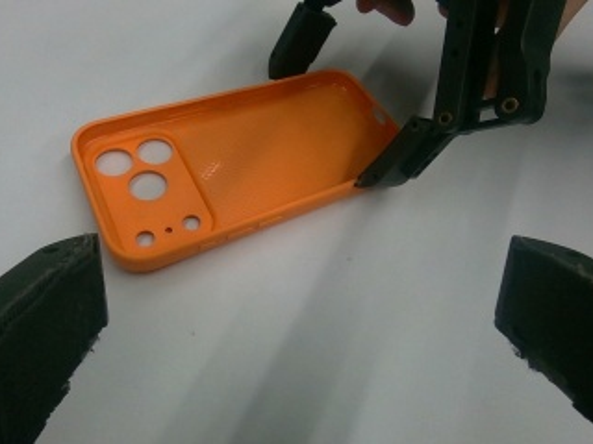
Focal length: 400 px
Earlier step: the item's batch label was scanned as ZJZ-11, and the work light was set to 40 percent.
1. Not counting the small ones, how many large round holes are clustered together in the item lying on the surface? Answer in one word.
Three
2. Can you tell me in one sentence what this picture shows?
An orange phone case lies on a pale surface with a black jointed device touching one end of it, while dark gripper jaws show at the left and right edges.
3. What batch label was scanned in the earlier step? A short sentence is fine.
The scanned batch label was ZJZ-11.
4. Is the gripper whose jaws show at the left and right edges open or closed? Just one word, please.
Open
5. What's the distance from my viewpoint to the case at (x=243, y=167)? I need it in cm.
18.6 centimeters
